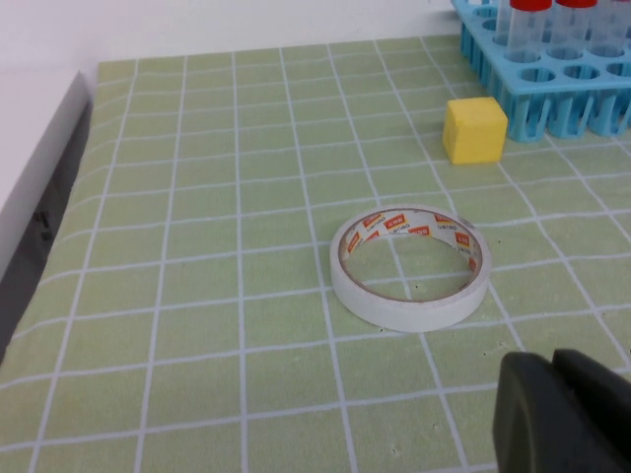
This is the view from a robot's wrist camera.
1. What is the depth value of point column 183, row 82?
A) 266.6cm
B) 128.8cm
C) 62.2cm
C
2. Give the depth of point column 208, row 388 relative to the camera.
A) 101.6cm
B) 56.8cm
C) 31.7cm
C
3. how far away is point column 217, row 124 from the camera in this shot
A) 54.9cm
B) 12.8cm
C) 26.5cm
A
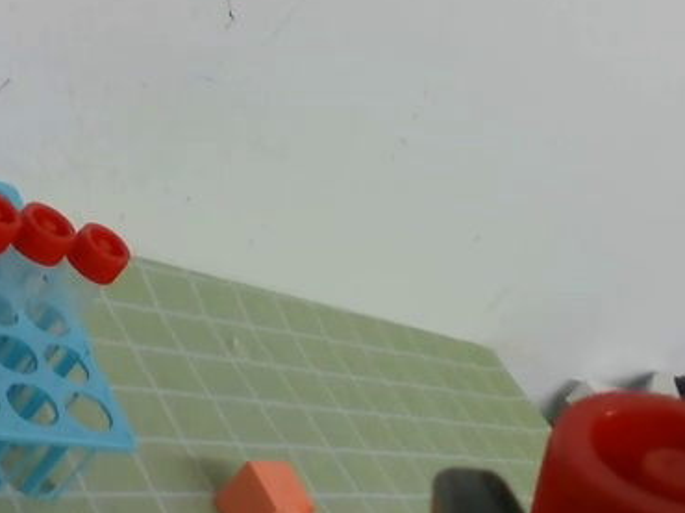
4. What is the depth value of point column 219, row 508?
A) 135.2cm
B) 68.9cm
B
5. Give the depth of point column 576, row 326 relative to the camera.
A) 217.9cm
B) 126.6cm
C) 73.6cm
B
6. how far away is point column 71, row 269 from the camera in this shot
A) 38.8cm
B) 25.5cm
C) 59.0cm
C
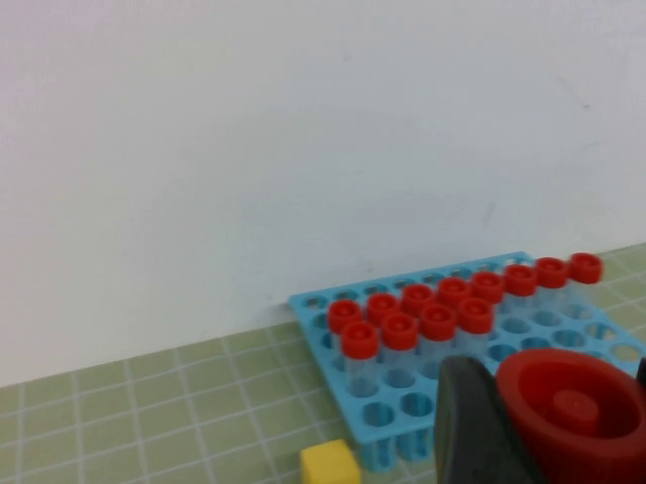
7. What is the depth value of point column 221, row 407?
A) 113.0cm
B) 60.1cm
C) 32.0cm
B
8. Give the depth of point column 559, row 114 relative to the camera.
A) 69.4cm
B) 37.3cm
A
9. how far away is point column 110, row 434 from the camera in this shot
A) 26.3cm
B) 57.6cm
B
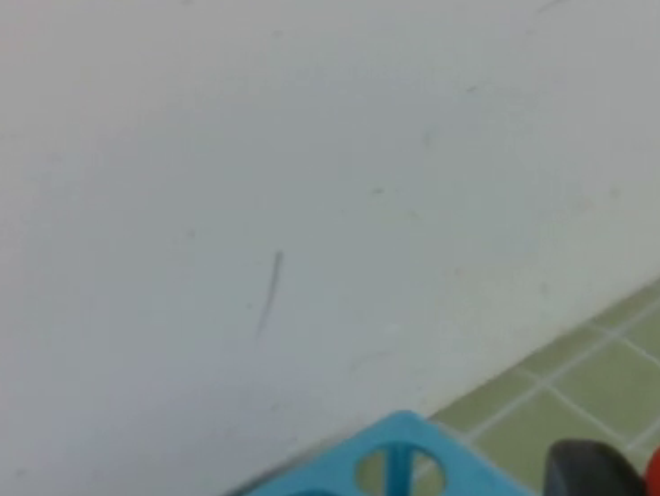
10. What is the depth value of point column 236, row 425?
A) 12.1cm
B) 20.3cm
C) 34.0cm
C
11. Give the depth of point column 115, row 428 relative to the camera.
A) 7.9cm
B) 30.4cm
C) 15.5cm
B
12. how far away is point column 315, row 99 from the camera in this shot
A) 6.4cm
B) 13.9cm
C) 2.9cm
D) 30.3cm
D
